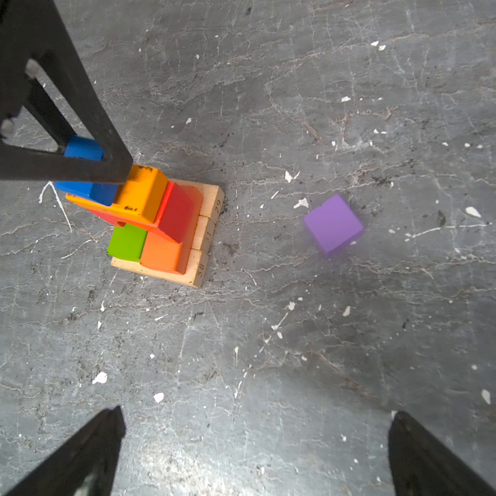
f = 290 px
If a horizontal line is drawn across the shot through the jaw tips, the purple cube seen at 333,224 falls above it.
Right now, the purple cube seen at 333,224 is 5 in from the gripper tips.
